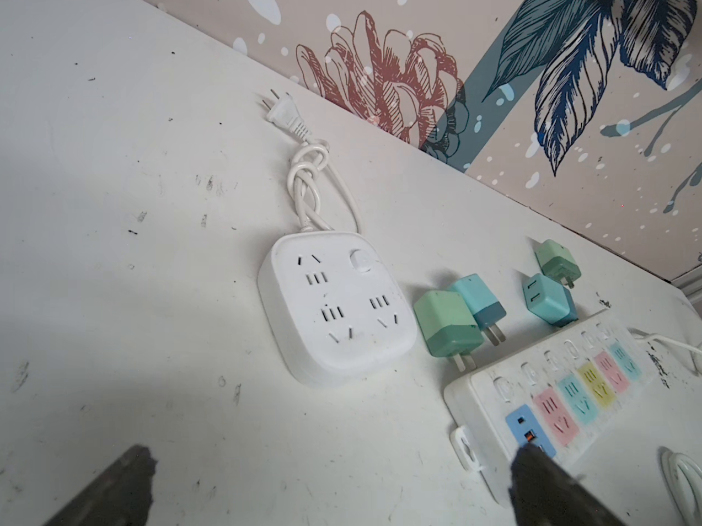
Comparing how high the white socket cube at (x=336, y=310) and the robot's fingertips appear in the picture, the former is higher.
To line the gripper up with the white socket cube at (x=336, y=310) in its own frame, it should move 6 millimetres right and 51 millimetres down.
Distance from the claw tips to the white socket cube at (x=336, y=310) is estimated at 144 millimetres.
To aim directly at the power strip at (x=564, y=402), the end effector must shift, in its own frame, down.
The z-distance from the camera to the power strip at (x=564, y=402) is 296 millimetres.
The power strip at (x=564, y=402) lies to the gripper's right.
